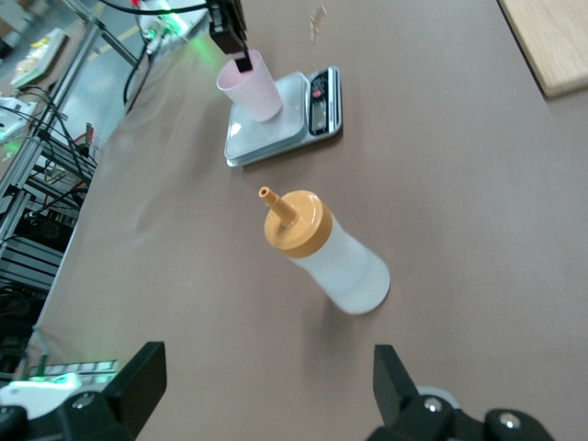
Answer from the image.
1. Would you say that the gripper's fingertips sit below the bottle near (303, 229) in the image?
yes
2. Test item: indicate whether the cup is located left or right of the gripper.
left
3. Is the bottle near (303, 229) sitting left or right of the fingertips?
right
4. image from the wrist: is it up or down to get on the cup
up
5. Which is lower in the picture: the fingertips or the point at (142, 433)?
the point at (142, 433)
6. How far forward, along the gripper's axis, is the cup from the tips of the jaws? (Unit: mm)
371 mm
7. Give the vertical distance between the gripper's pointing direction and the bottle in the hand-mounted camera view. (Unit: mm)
42 mm up
